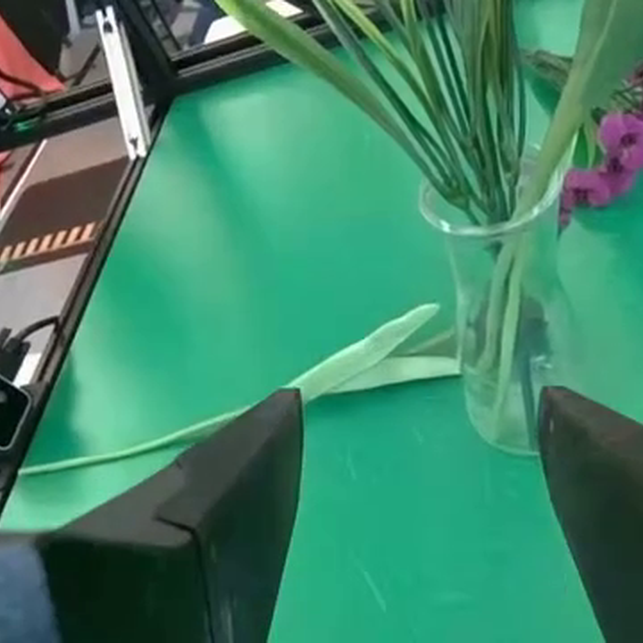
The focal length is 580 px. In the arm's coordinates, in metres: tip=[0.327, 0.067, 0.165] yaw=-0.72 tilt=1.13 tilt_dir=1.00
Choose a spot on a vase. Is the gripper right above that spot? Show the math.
Vase: at (513, 311)
Spot straight below the gripper: (519, 639)
Offset right in the image ≈ 0.024 m
Offset up in the image ≈ 0.077 m
Image right, in the arm's axes = (cos(yaw), sin(yaw)) = (cos(-0.72), sin(-0.72)) = (0.752, -0.659)
Image up, in the arm's axes = (-sin(yaw), cos(yaw)) = (0.659, 0.752)
Move = offset right × image right + offset up × image up = 0.024 × (0.752, -0.659) + 0.077 × (0.659, 0.752) = (0.069, 0.042) m
New position = tip + move = (0.327, 0.067) + (0.069, 0.042) = (0.396, 0.109) m
Length of the move = √(0.069² + 0.042²) = 0.081 m
Lined up (within 0.02 m)? 0.081 ≥ 0.02, so no
